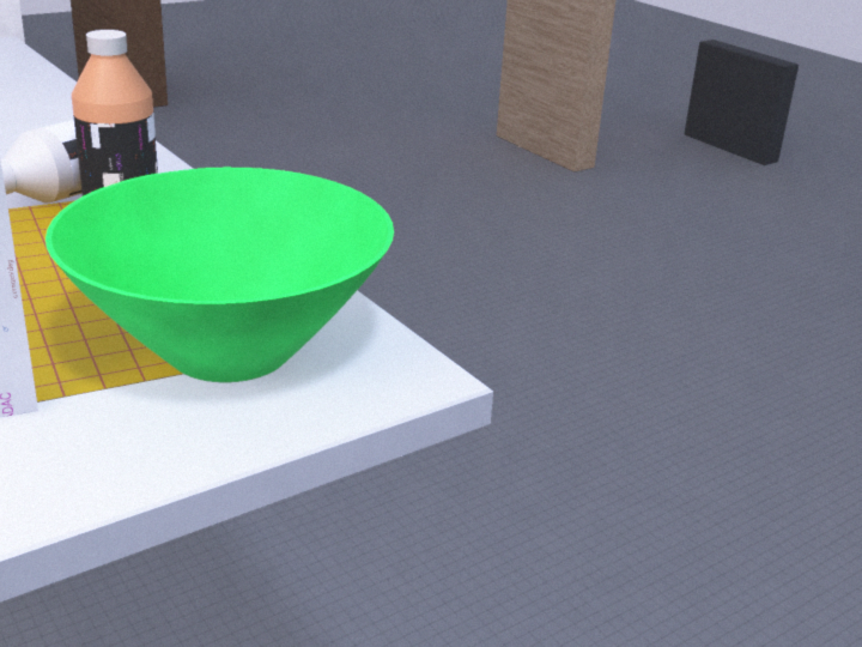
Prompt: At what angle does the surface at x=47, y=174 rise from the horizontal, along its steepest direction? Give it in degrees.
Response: 85°

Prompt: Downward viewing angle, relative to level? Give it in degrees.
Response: 28°

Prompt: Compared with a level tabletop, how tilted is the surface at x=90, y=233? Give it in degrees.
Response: 57°

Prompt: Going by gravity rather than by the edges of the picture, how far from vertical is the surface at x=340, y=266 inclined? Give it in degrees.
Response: 37°

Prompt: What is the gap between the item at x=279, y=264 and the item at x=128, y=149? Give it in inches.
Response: 4.6 inches

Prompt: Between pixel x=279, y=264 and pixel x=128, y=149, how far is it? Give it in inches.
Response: 7.7 inches

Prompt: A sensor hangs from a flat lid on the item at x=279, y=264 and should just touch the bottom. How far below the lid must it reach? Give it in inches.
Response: 3.4 inches

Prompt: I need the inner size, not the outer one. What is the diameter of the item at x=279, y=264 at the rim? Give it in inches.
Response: 8.2 inches

